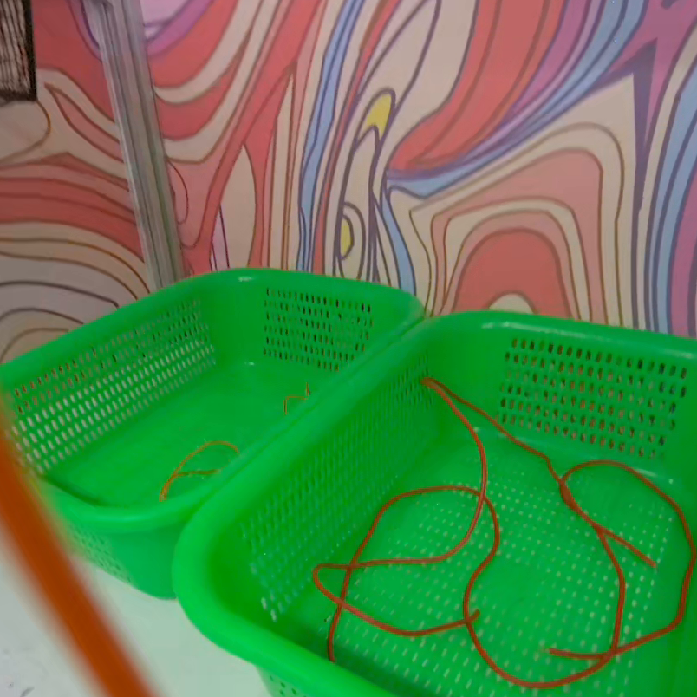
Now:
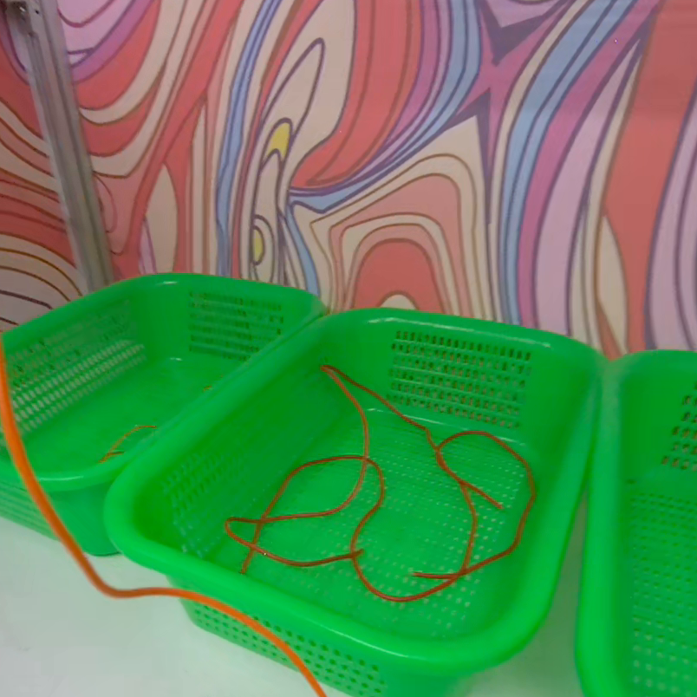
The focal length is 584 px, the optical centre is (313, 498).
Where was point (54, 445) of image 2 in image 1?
[114, 459]
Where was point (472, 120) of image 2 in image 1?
[627, 81]
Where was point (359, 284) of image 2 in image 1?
[464, 282]
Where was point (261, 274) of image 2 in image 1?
[347, 270]
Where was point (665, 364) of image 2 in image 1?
out of view
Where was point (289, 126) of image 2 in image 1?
[392, 97]
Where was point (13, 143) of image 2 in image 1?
[83, 126]
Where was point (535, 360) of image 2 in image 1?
[693, 378]
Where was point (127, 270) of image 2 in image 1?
[199, 266]
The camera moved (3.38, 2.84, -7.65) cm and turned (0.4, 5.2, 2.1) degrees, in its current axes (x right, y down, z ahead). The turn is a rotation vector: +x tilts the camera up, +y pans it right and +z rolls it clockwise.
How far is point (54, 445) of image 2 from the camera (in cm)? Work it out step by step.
In image 1: (114, 459)
Lens distortion: small
Corrected for the turn = (114, 459) rotated by (-0.4, -5.2, -2.1) degrees = (52, 470)
Shift in y = 470 − 445 = 25 px
Pixels from centre = 470 − 498 = -28 px
Depth = (focal length × move down − pixels from centre × move ahead) ÷ shift = (584 × 2.84 − (-28) × (-7.65)) ÷ 25 = (1658.56 − 214.2) ÷ 25 = 1444.36 ÷ 25 = 57.8 cm
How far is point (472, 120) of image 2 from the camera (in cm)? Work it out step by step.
In image 1: (627, 81)
Lens distortion: small, but non-square pixels can throw off triangulation
Depth ≈ 49.7 cm
